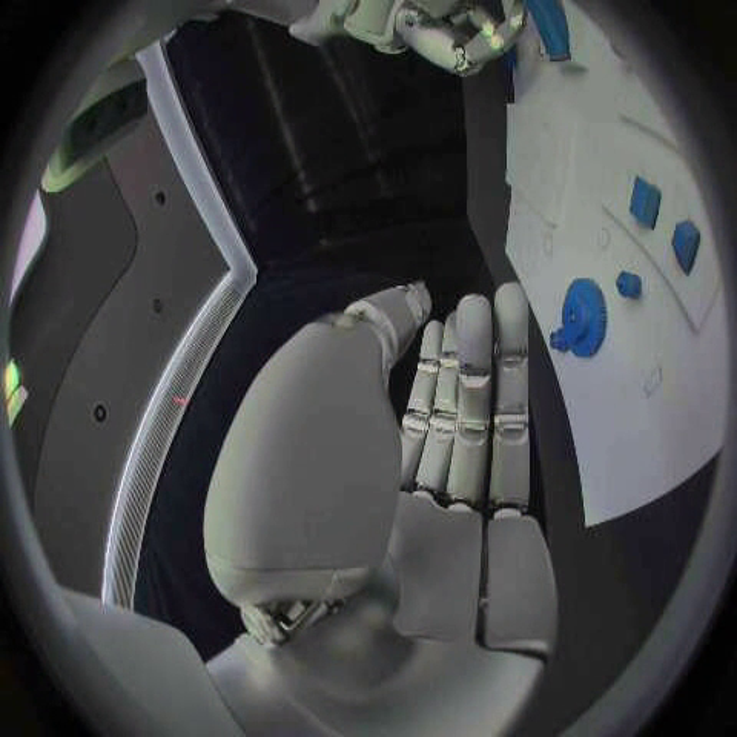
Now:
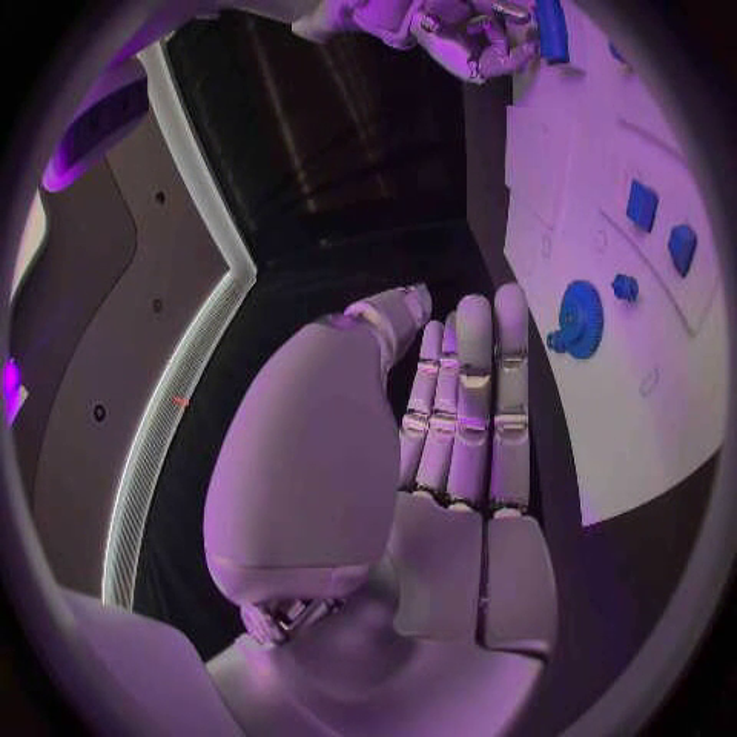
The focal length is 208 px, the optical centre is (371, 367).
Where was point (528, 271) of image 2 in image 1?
[530, 269]
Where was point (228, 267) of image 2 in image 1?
[228, 268]
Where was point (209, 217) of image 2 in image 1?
[209, 217]
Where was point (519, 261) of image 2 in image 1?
[521, 260]
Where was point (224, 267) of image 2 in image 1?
[225, 268]
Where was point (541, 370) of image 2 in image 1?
[542, 370]
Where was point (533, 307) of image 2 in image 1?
[535, 306]
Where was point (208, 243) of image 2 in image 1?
[208, 243]
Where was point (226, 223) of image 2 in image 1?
[226, 223]
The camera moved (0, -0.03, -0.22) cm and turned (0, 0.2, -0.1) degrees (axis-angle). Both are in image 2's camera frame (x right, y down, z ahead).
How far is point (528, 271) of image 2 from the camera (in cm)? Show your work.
Same point in image 1: (530, 269)
Lens distortion: too large to triangulate
Depth ≈ 24.7 cm
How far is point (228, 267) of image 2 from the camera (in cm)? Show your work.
Same point in image 1: (228, 268)
Lens distortion: too large to triangulate
Depth ≈ 148.5 cm
